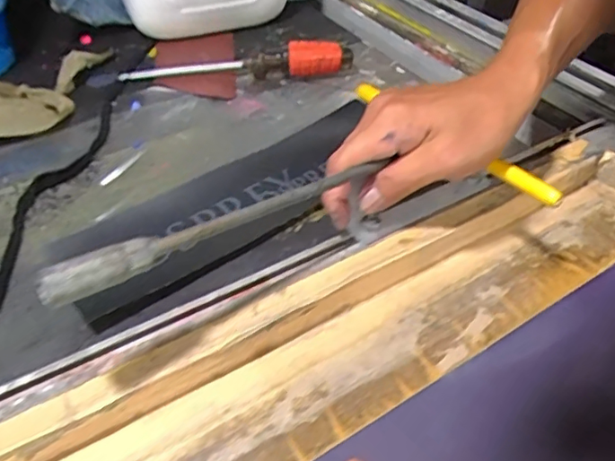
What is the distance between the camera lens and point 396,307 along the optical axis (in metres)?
0.36

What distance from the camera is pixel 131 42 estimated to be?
2.008ft

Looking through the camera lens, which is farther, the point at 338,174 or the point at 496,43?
the point at 496,43

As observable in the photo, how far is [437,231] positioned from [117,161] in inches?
10.83

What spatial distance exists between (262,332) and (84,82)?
0.36 metres

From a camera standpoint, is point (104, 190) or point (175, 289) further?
point (104, 190)

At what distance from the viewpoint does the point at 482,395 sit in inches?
12.41

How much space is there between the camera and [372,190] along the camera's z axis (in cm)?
35.5

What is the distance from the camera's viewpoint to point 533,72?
35.1 centimetres

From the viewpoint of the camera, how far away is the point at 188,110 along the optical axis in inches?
20.74

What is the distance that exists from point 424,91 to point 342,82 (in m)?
0.23

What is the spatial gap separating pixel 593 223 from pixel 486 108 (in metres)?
0.16

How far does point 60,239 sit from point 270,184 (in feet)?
0.54

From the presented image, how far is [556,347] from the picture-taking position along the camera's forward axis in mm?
342

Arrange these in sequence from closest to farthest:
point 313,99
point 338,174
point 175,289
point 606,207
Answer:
point 338,174 → point 175,289 → point 606,207 → point 313,99

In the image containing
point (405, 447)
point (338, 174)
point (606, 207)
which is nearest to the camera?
point (405, 447)

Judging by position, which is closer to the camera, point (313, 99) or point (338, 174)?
point (338, 174)

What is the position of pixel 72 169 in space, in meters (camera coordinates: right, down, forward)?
(-0.194, -0.050, 0.453)

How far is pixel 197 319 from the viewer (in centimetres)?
32.6

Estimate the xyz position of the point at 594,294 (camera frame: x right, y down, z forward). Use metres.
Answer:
(0.195, 0.044, 0.372)

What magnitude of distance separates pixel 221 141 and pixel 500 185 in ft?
0.78

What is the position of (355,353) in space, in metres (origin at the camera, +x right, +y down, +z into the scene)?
(0.030, 0.076, 0.336)

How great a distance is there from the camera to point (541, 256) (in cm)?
39.3
